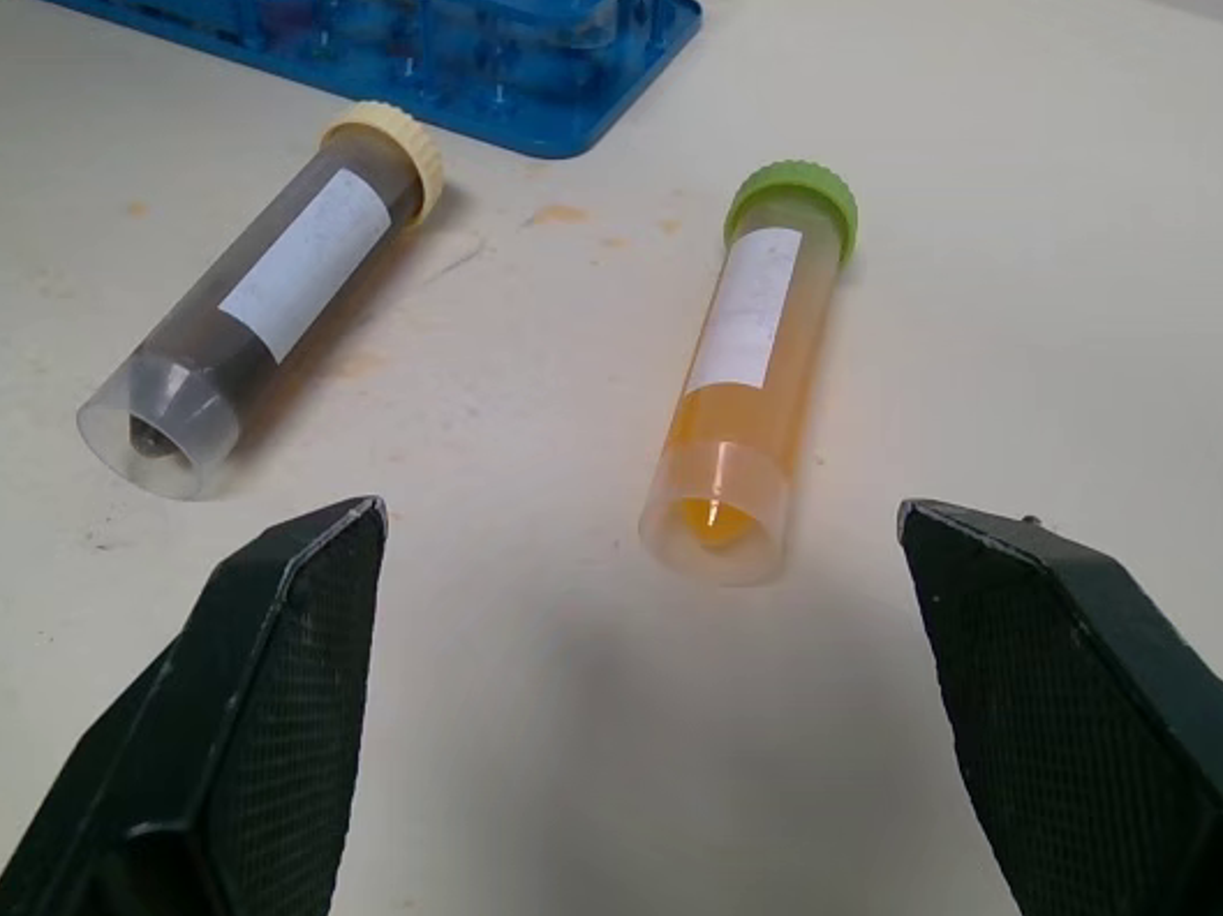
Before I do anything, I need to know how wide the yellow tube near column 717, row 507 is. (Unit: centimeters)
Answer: 2.8
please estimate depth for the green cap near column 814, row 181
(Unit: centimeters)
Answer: 24.2
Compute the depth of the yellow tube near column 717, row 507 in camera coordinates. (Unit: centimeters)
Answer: 18.8
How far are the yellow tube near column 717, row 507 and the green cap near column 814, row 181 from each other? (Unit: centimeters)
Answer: 10.7
